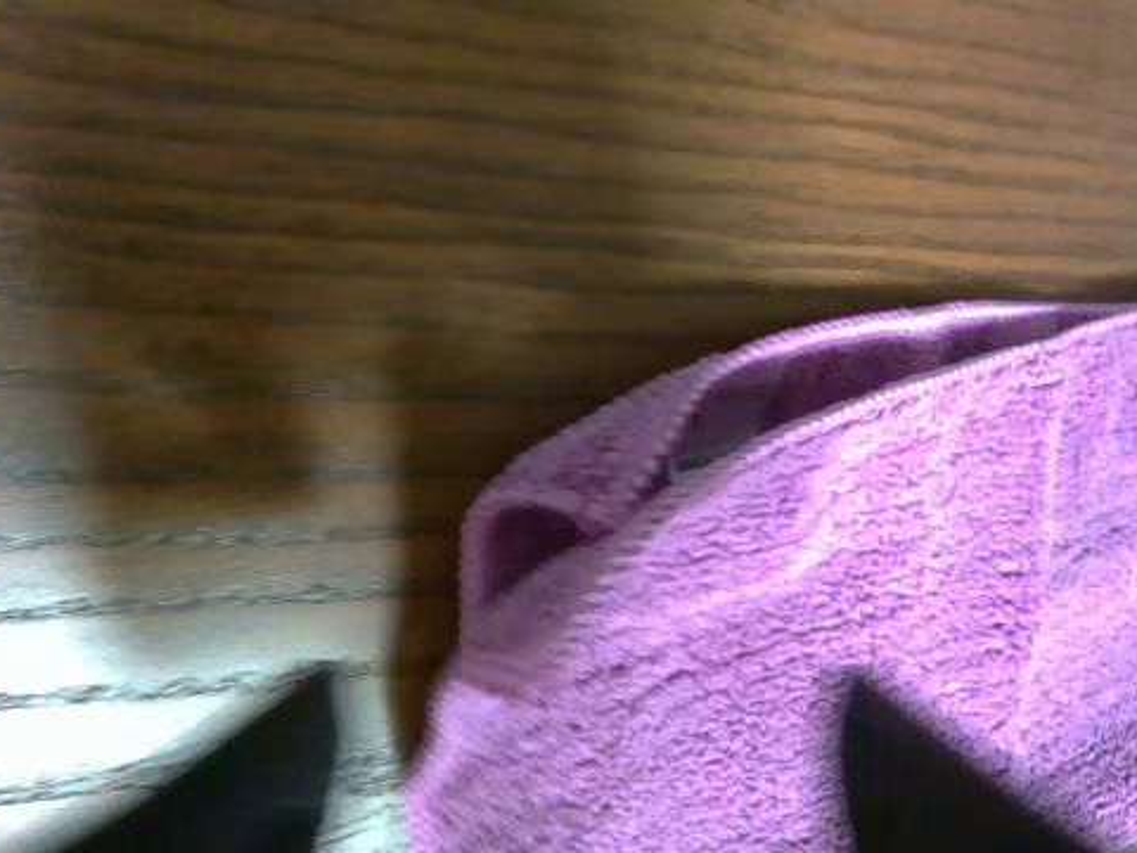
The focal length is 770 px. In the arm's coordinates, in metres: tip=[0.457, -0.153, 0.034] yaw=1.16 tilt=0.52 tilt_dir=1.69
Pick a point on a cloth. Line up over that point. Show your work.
Cloth: pixel (979, 501)
Where the gripper would land: (489, 602)
Gap right in the picture ≈ 0.112 m
Gap up in the picture ≈ 0.003 m
Picture right, in the arm's axes = (cos(yaw), sin(yaw)) = (cos(1.16), sin(1.16)) = (0.399, 0.917)
Picture up, in the arm's axes = (-sin(yaw), cos(yaw)) = (-0.917, 0.399)
Move = gap right × picture right + gap up × picture up = 0.112 × (0.399, 0.917) + 0.003 × (-0.917, 0.399) = (0.042, 0.104) m
Goal = tip + move = (0.457, -0.153) + (0.042, 0.104) = (0.499, -0.049) m
Distance to move = √(0.042² + 0.104²) = 0.112 m
Lined up to begin with (within 0.02 m)? 0.112 ≥ 0.02, so no
